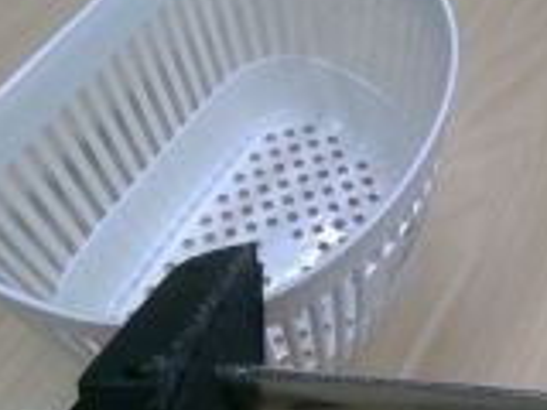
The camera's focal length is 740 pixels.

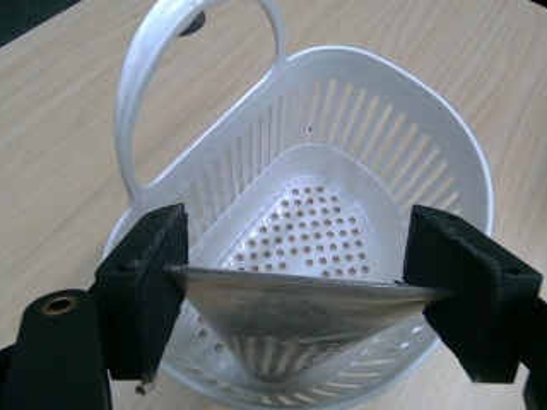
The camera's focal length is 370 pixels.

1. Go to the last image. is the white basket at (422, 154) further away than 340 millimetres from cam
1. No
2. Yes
1.
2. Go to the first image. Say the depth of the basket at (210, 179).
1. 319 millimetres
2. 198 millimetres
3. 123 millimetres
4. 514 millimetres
1.
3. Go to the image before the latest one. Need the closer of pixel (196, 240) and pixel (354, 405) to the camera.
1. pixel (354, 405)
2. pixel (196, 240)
1.
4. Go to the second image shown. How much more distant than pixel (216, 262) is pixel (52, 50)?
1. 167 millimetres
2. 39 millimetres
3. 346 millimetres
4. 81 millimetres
4.
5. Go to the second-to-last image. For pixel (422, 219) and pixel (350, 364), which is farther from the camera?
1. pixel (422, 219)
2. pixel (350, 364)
2.
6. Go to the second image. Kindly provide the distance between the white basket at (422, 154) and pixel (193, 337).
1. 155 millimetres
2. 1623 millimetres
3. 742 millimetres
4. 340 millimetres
1.
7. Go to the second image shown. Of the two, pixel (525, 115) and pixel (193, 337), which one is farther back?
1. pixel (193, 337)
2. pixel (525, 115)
2.
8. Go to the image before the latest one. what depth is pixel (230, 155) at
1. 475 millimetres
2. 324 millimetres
2.
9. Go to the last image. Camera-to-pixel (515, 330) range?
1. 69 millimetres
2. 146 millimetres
1.
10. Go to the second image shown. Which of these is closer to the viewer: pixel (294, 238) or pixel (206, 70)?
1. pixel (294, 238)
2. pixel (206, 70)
1.
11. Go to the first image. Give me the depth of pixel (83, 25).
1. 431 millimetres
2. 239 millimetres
2.
